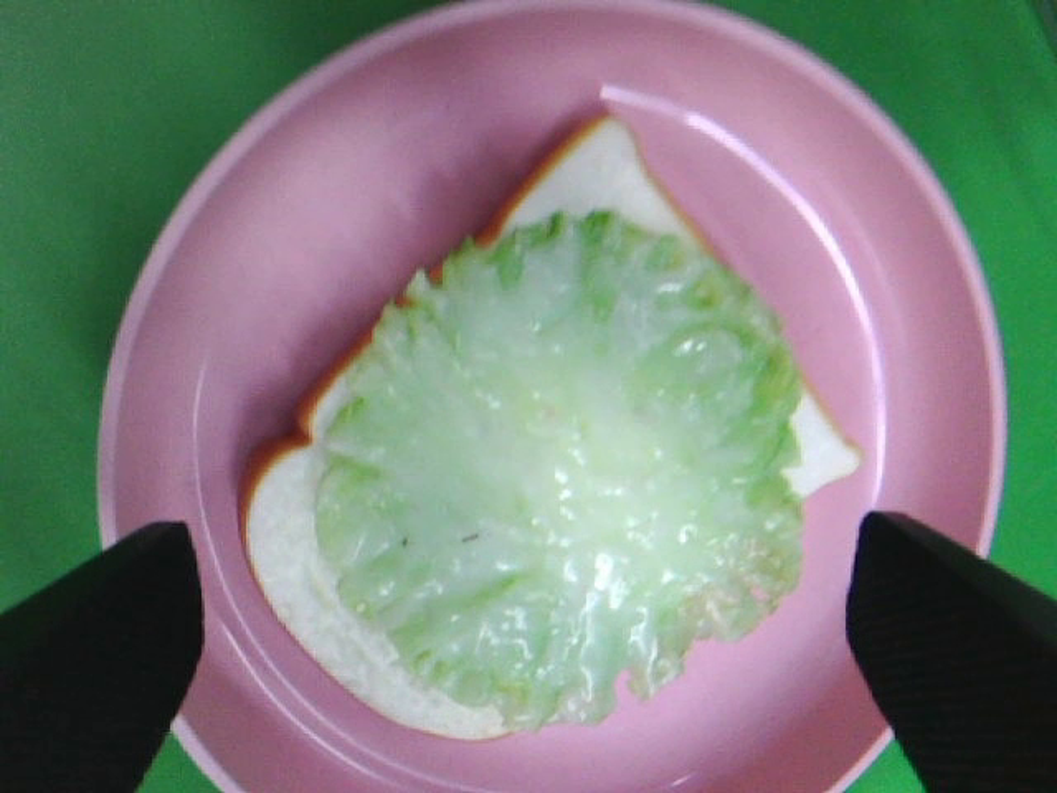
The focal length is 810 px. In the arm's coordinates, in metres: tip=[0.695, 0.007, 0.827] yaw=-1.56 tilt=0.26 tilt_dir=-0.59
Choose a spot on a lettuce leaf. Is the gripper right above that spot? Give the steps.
Lettuce leaf: pixel (562, 494)
Where the gripper would land: (476, 455)
Gap right in the image ~ 0.020 m
Gap up in the image ~ -0.010 m
Image right, in the arm's axes = (cos(yaw), sin(yaw)) = (cos(-1.56), sin(-1.56)) = (0.011, -1.000)
Image up, in the arm's axes = (-sin(yaw), cos(yaw)) = (1.000, 0.011)
Move = gap right * image right + gap up * image up = 0.020 * (0.011, -1.000) + (-0.010) * (1.000, 0.011) = (-0.010, -0.020) m
New position = tip + move = (0.695, 0.007) + (-0.010, -0.020) = (0.685, -0.013) m
Distance to move = sqrt((-0.010)**2 + (-0.020)**2) = 0.022 m
Lined up (within 0.02 m)? 0.022 >= 0.02, so no
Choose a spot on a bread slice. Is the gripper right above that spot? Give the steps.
Bread slice: pixel (611, 164)
Where the gripper would land: (476, 455)
Gap right in the image ~ 0.032 m
Gap up in the image ~ 0.066 m
Image right, in the arm's axes = (cos(yaw), sin(yaw)) = (cos(-1.56), sin(-1.56)) = (0.011, -1.000)
Image up, in the arm's axes = (-sin(yaw), cos(yaw)) = (1.000, 0.011)
Move = gap right * image right + gap up * image up = 0.032 * (0.011, -1.000) + 0.066 * (1.000, 0.011) = (0.066, -0.031) m
New position = tip + move = (0.695, 0.007) + (0.066, -0.031) = (0.761, -0.024) m
Distance to move = sqrt(0.066**2 + (-0.031)**2) = 0.073 m
Lined up (within 0.02 m)? 0.073 >= 0.02, so no
